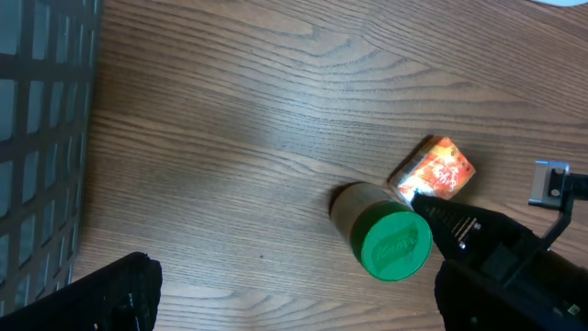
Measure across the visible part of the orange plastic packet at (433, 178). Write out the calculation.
Real span ≈ 5.6 cm
Endpoints: (413, 157), (451, 196)
Apparent span = √((451 - 413)² + (196 - 157)²) = 54 px
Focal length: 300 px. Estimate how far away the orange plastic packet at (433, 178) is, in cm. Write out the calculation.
Distance from the camera = focal length · real span / apparent span = 300 · 5.6 / 54 = 31.1 cm
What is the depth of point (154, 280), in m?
0.100
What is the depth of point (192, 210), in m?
0.297
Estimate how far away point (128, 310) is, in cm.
8.5
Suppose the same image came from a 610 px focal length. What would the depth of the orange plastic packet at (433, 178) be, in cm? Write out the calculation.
Distance from the camera = focal length · real span / apparent span = 610 · 5.6 / 54 = 63.3 cm
